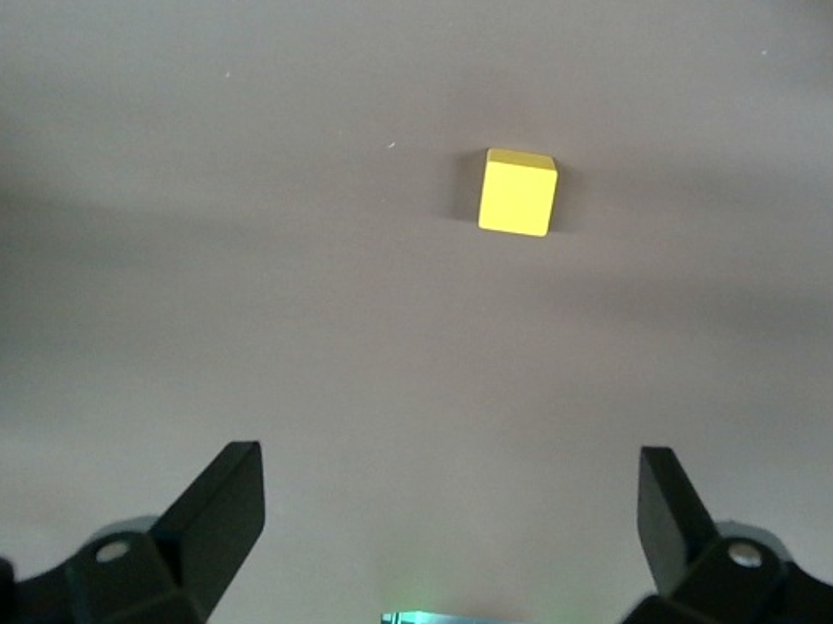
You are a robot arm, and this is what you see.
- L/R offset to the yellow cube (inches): right by 1
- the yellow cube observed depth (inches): 18
